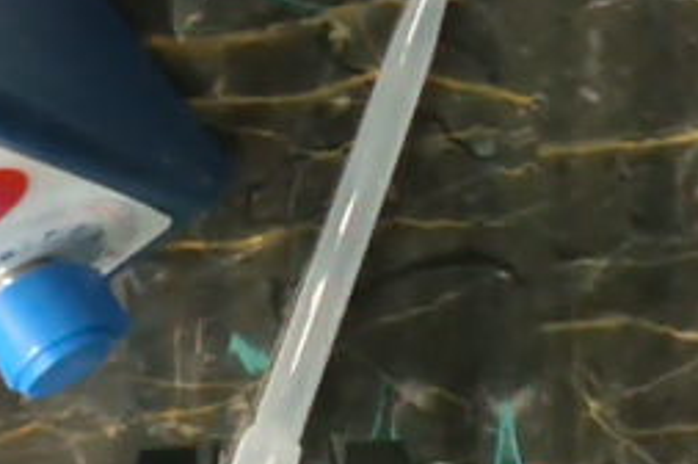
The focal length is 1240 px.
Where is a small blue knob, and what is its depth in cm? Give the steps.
Pixel: (48, 321)
Edge pixels: (21, 272), (82, 377)
Apparent size = √((82 − 21)² + (377 − 272)²) = 121 px
Actual size ≈ 2.1 cm
Depth = focal length × actual size ÷ apparent size = 1240 × 2.1 ÷ 121 = 21.5 cm
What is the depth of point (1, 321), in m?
0.20
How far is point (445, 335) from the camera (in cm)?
28.7
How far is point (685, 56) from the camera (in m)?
0.28
